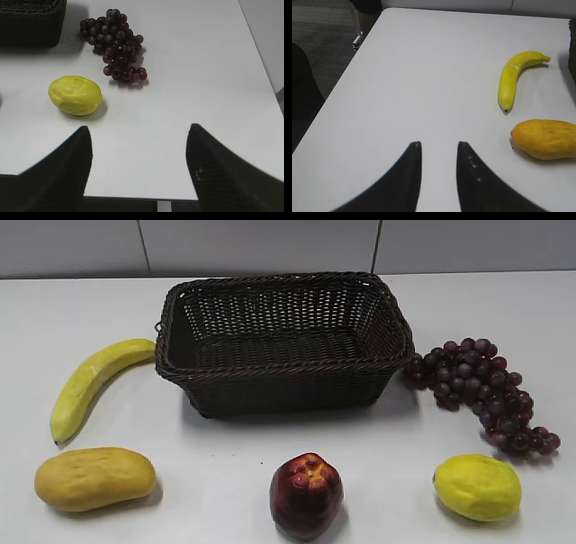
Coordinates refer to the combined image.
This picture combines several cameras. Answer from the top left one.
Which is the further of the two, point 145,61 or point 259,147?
point 145,61

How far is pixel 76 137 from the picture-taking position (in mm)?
102

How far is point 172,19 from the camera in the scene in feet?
1.93

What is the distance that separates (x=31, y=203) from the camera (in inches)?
2.28

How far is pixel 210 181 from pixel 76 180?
0.186ft

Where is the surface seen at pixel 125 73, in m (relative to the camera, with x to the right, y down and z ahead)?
(-0.033, -0.046, 0.403)

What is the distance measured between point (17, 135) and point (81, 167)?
1.063ft

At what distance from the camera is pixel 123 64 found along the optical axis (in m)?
0.41

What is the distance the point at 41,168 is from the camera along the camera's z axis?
0.08m

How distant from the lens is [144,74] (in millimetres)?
423

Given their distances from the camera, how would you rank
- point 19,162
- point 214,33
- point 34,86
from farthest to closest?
point 214,33, point 34,86, point 19,162

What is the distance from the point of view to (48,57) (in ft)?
1.58

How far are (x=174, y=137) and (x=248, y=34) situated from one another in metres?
0.36

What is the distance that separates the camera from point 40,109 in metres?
0.40

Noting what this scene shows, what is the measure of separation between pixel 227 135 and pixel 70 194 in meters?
0.35

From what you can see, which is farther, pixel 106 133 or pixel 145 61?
pixel 145 61

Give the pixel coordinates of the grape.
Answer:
(116, 44)

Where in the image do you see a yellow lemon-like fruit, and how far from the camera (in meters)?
[76,94], 0.348 meters

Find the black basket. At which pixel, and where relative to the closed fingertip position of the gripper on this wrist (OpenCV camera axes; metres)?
[31, 22], offset (-0.209, -0.168, 0.293)

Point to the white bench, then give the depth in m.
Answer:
(213, 66), 0.486 m

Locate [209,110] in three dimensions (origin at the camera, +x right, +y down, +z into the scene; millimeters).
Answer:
(127, 24, 419)
